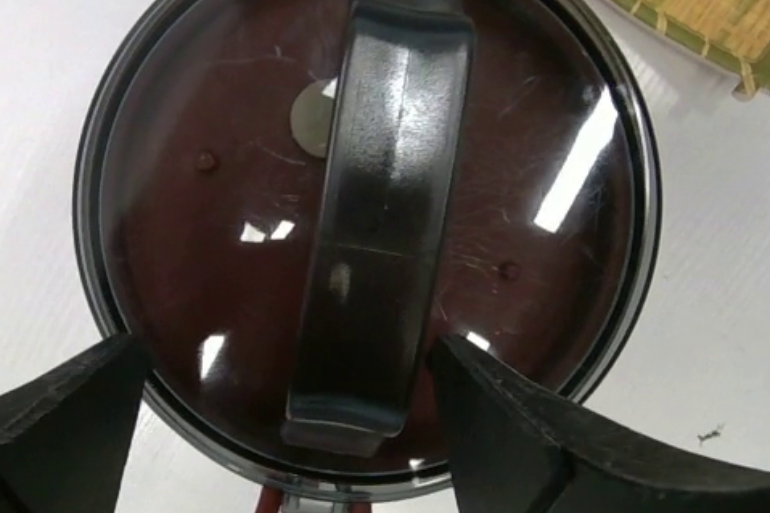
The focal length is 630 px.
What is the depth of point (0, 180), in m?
0.32
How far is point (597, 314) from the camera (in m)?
0.16
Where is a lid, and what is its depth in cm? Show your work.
Location: (206, 213)
Opposite edges: (129, 327), (616, 54)
Span in the image = sqrt((616 - 129)^2 + (327 - 54)^2) = 558 px
Real span: about 13.6 cm
Distance from the camera = focal length * real span / span in the image = 630 * 13.6 / 558 = 15.4 cm
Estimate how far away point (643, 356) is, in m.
0.33
